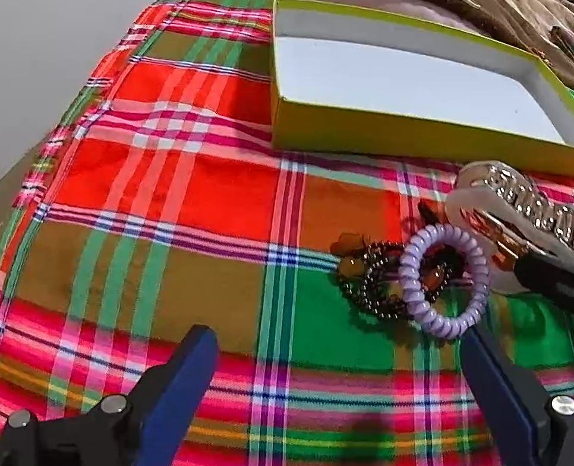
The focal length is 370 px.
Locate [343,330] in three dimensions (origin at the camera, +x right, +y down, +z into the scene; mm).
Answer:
(23, 41, 147)

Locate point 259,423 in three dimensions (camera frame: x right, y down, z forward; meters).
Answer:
(-0.012, 0.070, 0.122)

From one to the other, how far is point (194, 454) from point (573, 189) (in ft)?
0.990

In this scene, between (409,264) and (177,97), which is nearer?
(409,264)

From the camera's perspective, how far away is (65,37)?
2.126ft

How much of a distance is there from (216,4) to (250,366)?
31.8cm

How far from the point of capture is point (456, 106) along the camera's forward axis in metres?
0.247

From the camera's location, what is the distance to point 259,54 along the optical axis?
0.827 ft

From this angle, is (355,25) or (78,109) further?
(355,25)

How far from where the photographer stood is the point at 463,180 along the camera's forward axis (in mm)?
160

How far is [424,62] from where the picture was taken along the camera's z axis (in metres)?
0.282

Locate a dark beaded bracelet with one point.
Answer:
(372, 283)

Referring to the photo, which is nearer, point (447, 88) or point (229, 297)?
point (229, 297)

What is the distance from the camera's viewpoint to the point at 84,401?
0.379 ft

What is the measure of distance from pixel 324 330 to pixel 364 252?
4.1 centimetres

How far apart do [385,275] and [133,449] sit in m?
0.127

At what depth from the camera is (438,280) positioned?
15.3 cm

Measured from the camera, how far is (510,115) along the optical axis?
0.256m
